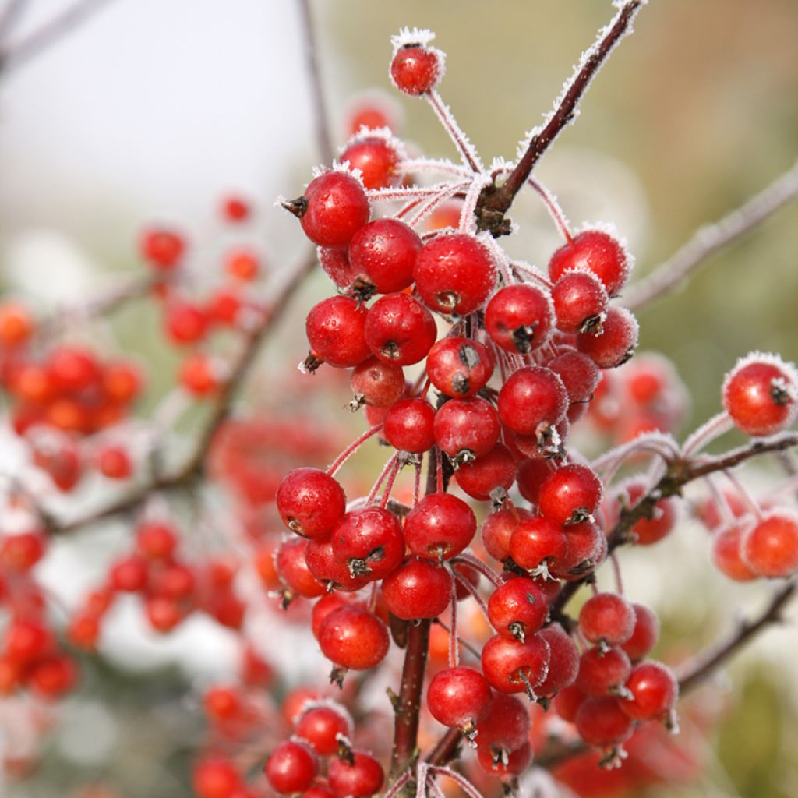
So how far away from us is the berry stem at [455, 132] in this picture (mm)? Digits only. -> 177
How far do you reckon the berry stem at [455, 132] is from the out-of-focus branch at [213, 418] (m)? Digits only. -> 0.151
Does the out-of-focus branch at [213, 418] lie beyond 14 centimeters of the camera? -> Yep
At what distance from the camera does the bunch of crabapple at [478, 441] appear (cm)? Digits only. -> 16.1
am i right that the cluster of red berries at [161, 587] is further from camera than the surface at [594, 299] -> Yep
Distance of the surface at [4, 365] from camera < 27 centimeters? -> Nope
